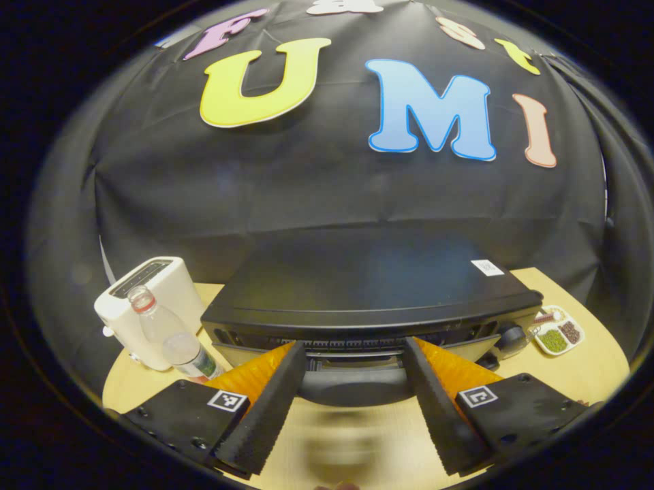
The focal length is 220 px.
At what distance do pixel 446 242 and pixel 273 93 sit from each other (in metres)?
0.492

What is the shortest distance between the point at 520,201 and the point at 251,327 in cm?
68.9

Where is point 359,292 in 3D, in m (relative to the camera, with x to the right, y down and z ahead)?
(0.030, 0.051, 0.199)

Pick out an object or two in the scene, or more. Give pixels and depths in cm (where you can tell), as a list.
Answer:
- black electric oven (368, 299): 18.7 cm
- pale wooden table (580, 371)
- white toaster (172, 296): 33.0 cm
- clear plastic bottle (174, 340)

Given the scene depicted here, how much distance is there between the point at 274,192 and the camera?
1.501 feet

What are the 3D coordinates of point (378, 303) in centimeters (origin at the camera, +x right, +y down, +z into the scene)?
(4.4, 5.8, 18.1)

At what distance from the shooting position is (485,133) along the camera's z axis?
1.202 ft

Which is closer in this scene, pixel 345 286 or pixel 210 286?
pixel 345 286

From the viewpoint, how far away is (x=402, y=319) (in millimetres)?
157

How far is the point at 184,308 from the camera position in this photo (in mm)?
359

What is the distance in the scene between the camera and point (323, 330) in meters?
0.157

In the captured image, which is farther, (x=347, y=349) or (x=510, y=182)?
(x=510, y=182)

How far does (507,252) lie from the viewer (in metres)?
0.484

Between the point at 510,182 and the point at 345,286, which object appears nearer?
the point at 345,286

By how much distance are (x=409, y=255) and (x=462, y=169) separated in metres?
0.328

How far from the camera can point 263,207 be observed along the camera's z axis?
1.547 feet

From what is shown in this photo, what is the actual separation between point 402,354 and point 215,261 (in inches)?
21.17

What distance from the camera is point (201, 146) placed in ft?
1.314
